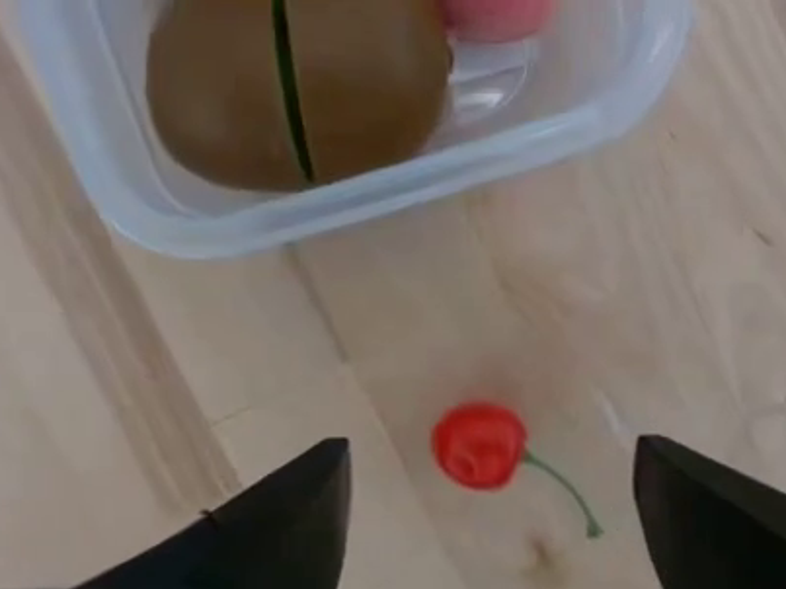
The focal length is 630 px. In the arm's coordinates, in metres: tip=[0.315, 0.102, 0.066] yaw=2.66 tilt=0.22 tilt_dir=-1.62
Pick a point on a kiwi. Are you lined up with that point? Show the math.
Kiwi: at (297, 88)
Spot straight below the gripper: (490, 379)
Error right in the image ≈ -0.041 m
Error up in the image ≈ 0.069 m
Image right, in the arm's axes = (cos(yaw), sin(yaw)) = (cos(2.66), sin(2.66)) = (-0.886, 0.463)
Image up, in the arm's axes = (-sin(yaw), cos(yaw)) = (-0.463, -0.886)
Move = error right · image right + error up · image up = -0.041 · (-0.886, 0.463) + 0.069 · (-0.463, -0.886) = (0.004, -0.080) m
New position = tip + move = (0.315, 0.102) + (0.004, -0.080) = (0.319, 0.022) m
Length of the move = √(0.004² + (-0.080)²) = 0.080 m
Lined up (within 0.02 m)? 0.080 ≥ 0.02, so no
